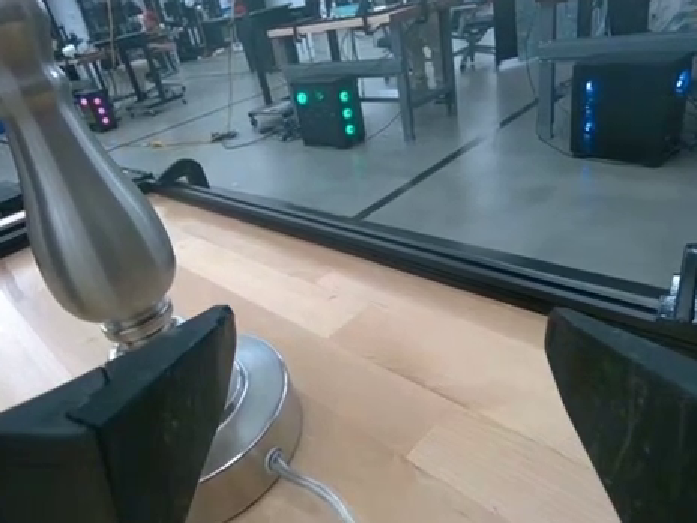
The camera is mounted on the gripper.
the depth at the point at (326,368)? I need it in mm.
330 mm.

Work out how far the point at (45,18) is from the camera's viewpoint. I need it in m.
0.191 m.

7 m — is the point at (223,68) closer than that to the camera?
Yes.

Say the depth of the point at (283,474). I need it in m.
0.253 m.

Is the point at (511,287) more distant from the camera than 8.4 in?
Yes.

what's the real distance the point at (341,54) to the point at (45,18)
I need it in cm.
313.7 cm.

